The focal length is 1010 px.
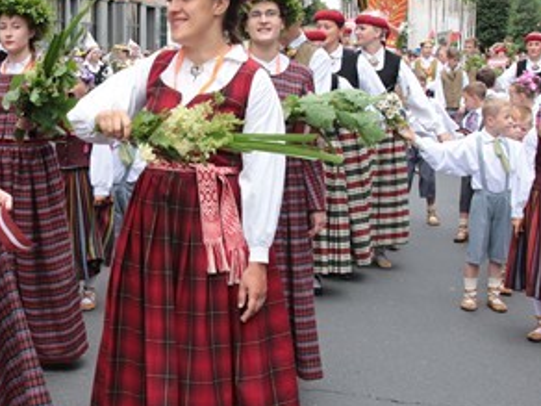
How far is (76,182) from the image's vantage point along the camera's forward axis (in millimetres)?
7080

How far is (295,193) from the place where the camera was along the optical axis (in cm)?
579

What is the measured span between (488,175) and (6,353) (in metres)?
4.98

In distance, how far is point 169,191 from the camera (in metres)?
3.87

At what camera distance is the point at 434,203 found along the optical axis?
1362cm

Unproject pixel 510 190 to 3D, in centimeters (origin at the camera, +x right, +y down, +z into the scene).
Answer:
(183, -10, 816)

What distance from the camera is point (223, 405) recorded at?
3881 mm

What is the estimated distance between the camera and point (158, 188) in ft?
12.8

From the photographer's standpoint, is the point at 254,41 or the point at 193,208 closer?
the point at 193,208

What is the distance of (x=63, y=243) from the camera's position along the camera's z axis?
6.31m

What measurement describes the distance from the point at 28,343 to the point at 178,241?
0.96 meters

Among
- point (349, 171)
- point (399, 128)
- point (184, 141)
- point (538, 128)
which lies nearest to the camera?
point (184, 141)

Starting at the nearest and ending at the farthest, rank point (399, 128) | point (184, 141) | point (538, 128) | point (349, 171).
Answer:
point (184, 141), point (399, 128), point (538, 128), point (349, 171)

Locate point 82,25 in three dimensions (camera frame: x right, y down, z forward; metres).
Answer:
(-0.76, -0.72, 4.05)

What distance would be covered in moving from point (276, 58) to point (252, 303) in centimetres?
313

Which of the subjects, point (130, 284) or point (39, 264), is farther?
point (39, 264)

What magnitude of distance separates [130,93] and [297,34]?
161 inches

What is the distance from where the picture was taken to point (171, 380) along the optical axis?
3.88m

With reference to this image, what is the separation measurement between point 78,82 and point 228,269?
1.06 m

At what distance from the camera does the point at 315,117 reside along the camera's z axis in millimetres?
4196

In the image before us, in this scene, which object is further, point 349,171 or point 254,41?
point 349,171

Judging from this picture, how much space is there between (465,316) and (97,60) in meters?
11.0

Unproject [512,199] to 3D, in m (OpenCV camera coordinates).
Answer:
(1.80, -0.03, 7.98)
